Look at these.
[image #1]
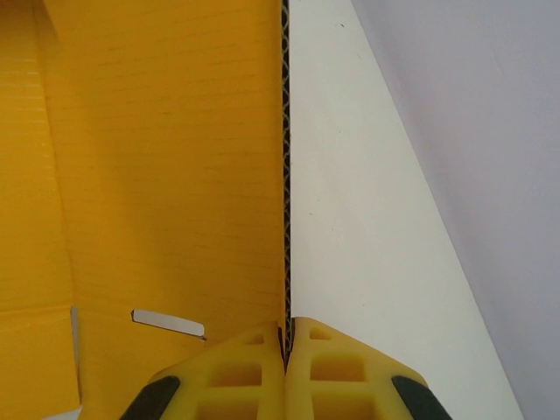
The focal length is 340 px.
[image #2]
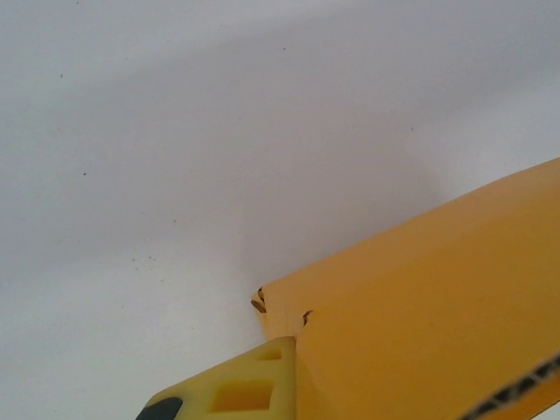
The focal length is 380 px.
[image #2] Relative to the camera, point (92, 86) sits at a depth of 26.2cm.
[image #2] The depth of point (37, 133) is 25.0cm.
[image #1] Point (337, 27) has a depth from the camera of 41.1cm.
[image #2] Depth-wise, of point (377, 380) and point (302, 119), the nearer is point (377, 380).
